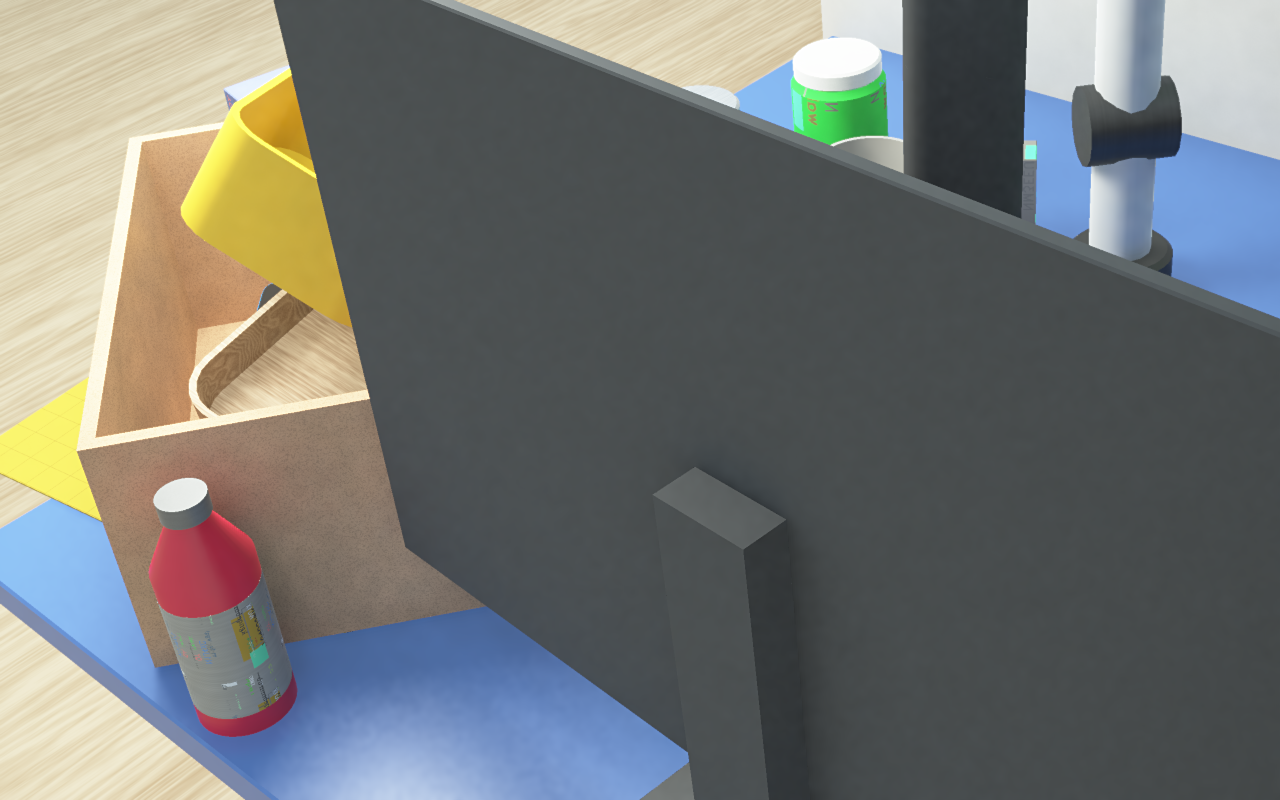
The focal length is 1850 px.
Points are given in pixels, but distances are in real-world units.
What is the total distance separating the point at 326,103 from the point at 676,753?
410 millimetres

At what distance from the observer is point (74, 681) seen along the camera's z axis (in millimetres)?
2265

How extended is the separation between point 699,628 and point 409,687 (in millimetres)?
352

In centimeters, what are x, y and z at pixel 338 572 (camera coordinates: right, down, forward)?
(-18.4, 10.5, 112.8)

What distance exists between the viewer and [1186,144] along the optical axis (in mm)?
1538

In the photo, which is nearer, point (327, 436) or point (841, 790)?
point (841, 790)

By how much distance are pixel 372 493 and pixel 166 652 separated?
173 mm

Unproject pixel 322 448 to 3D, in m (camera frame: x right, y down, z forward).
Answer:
(-0.185, 0.028, 1.075)

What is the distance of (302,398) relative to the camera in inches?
48.19

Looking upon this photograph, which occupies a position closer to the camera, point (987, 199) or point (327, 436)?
point (987, 199)

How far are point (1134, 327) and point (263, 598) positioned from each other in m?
0.636

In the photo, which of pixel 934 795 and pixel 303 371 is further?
pixel 303 371

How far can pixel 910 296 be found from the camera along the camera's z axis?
63.7cm

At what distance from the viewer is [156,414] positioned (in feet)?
4.081

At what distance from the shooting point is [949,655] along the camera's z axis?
2.362 ft

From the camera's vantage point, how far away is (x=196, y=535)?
102.6 centimetres

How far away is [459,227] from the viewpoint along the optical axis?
2.821ft

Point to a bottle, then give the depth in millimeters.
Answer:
(219, 615), 1040 millimeters
